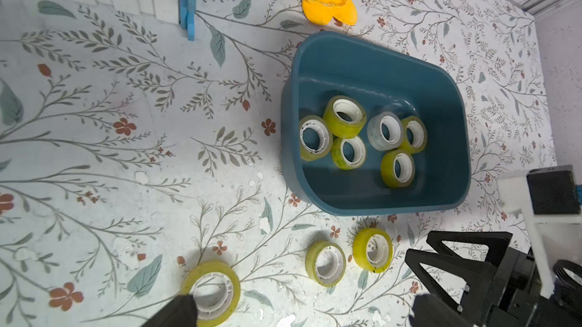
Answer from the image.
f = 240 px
**Question:** Does pointing the jaws straight at the dark teal storage box at (340, 64) require an upward or a downward shift in the gripper camera image?
**Answer:** up

**Question:** Along the approach axis only, how far from the fingertips to the dark teal storage box at (340, 64)? (in millimeters)
**Answer:** 241mm

**Question:** Quick one: lateral offset from the jaws to the dark teal storage box at (340, 64)? (in millimeters)
**Answer:** right by 35mm

